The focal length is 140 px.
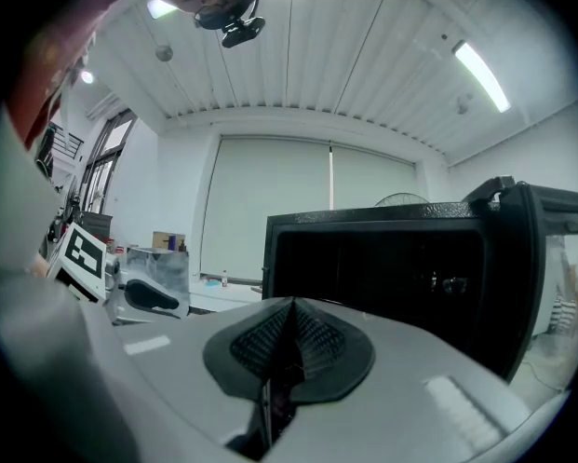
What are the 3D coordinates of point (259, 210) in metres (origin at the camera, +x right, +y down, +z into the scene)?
(-0.394, -0.283, 1.826)

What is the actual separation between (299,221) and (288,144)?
6.843 ft

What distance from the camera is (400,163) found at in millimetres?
1949

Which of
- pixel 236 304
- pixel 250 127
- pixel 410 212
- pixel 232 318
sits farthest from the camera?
pixel 250 127

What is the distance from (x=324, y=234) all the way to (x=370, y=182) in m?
2.197

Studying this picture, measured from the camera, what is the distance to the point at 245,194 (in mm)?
1836

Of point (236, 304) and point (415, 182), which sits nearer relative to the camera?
point (236, 304)

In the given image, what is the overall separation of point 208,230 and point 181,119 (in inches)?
75.67

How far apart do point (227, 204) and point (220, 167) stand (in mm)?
603

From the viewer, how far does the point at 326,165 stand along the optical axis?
6.203 feet

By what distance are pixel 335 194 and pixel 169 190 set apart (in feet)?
7.762

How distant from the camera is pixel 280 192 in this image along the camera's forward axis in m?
1.846

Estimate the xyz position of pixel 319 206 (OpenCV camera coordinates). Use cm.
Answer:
(41.3, -34.0, 184.7)

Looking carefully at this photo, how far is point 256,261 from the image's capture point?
1795 millimetres

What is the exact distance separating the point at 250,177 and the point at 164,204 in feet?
4.336

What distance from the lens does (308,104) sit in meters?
1.561

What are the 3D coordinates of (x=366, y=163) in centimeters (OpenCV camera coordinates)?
(122.0, -108.0, 191.9)

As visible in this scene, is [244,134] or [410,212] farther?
[244,134]

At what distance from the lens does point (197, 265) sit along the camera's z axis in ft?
5.719

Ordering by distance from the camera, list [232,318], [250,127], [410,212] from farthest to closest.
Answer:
[250,127], [410,212], [232,318]

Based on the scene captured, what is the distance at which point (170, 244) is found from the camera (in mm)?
1479

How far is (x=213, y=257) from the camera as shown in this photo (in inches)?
70.23
